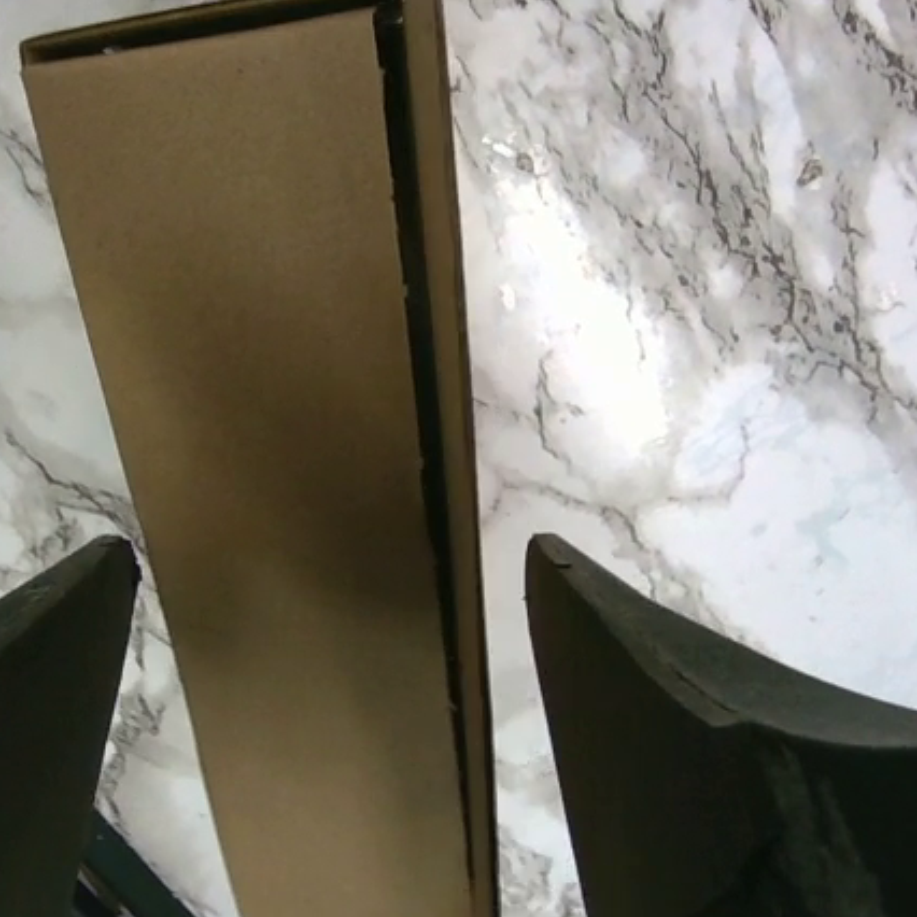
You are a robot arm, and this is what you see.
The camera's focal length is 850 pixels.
The Euclidean distance from the gripper fingertips to the cardboard at (248, 153) is 69mm.
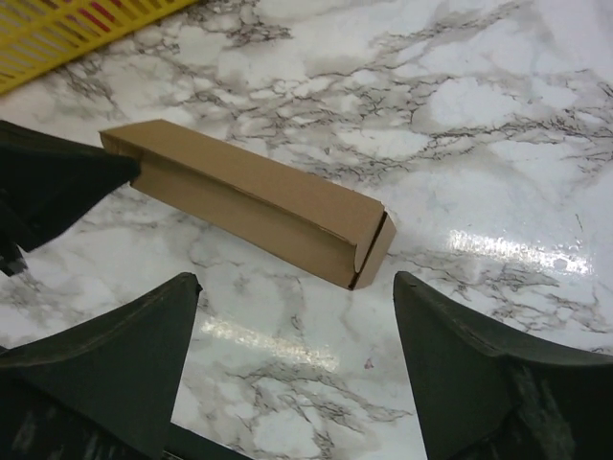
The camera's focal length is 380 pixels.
The Euclidean distance from the gripper fingertips to the yellow basket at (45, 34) is 393mm.
